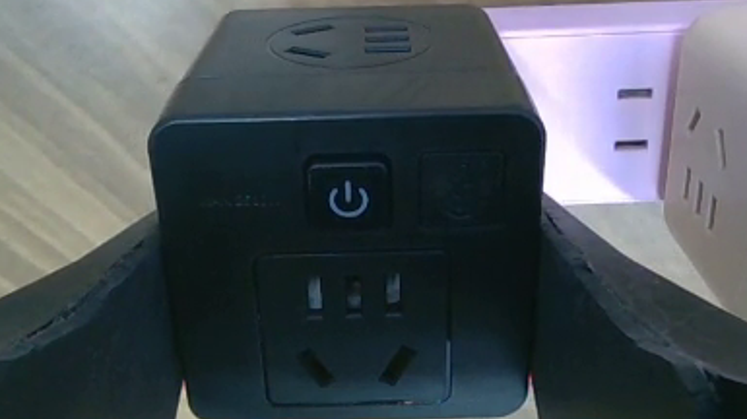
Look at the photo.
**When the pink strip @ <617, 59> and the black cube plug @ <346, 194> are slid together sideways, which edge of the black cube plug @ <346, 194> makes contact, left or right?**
right

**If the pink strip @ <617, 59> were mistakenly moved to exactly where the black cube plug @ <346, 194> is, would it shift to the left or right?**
left

